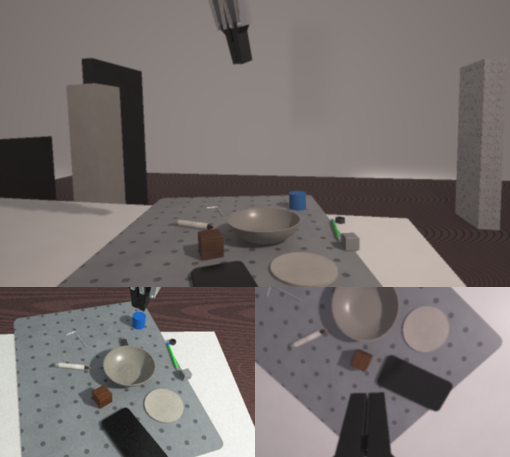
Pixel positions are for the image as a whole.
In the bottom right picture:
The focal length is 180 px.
- Determine the axial distance between the fingertips and the bowl. Reply in plain English.
- Moving straight along its axis, the tool tip reaches the level of the bowl after 31.9 centimeters.
- is the marker at (307,338) more right than the gripper fingers
Answer yes or no.
- No.
- What is the forward (approach-axis) distance from the jaw tips to the cube at (361,359)? Reply in plain English.
- Ignoring sideways offset, the cube at (361,359) is ahead of the fingertips along the approach axis by 24.8 centimeters.
- you're the gripper. is the coaster less than 10 centimeters from your fingertips? Answer yes or no.
- No.
- After going 40 centimeters forward, am I still short of the phone? Answer yes or no.
- No.
- is the bowl left of the jaws
Answer yes or no.
- Yes.
- The gripper needs to line up with the cube at (361,359); what side-to-side move does that take? Reply in plain English.
- To be in line with the cube at (361,359), the fingertips should slide 3.1 centimeters left.
